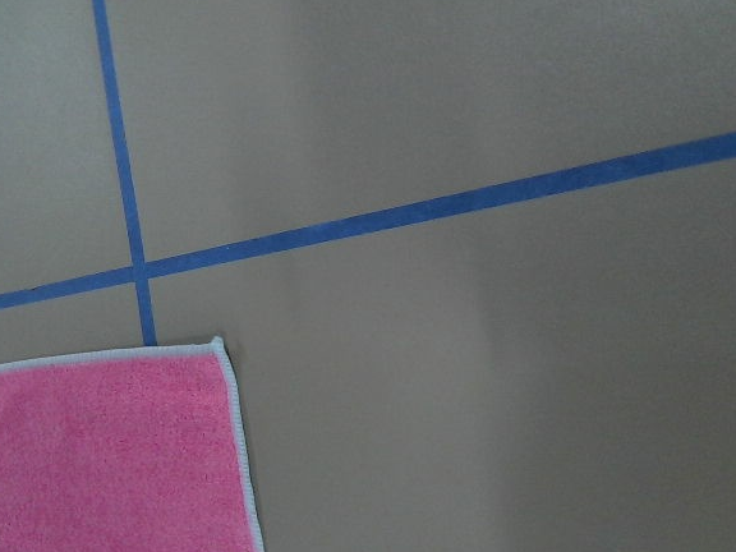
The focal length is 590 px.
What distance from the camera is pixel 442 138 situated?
28.8 cm

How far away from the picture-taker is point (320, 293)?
0.315m

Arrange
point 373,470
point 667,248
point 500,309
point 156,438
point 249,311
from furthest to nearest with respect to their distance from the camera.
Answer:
point 156,438, point 249,311, point 373,470, point 500,309, point 667,248

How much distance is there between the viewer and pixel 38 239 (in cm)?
39.1

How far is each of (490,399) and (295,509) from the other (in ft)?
0.417

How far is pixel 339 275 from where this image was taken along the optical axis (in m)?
0.310

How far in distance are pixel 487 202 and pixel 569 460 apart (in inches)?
4.90

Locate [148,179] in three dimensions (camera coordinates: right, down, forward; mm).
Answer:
(-133, -59, 355)

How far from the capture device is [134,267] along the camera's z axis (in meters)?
0.361

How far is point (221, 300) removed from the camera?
0.338 metres

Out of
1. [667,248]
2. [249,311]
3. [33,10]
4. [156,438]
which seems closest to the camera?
[667,248]

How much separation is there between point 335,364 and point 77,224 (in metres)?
0.200

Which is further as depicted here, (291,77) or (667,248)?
(291,77)

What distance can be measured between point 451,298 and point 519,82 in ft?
0.346

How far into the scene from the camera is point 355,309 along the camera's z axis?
307 mm

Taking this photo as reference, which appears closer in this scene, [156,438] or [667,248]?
[667,248]

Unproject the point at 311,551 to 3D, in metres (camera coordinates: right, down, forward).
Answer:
(-0.031, 0.150, 0.321)

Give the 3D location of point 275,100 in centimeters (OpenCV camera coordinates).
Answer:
(-5.1, -9.6, 32.1)

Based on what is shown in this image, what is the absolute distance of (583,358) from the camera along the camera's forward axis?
0.267 meters

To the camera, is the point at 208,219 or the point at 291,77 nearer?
the point at 291,77

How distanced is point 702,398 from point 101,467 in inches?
13.38

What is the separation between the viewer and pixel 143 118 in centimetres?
35.5

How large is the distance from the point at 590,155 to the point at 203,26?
226 mm
